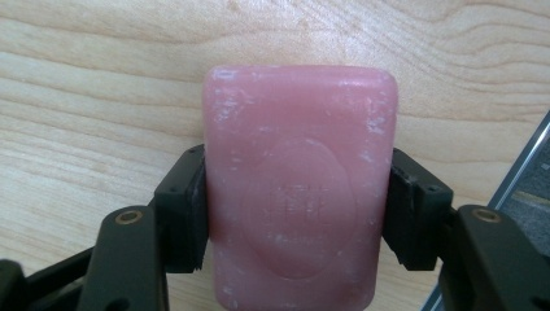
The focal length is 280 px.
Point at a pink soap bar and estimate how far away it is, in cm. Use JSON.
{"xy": [300, 119], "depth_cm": 6.9}
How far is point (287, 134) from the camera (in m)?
0.07
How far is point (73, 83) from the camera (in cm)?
9.7
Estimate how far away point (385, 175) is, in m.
0.08
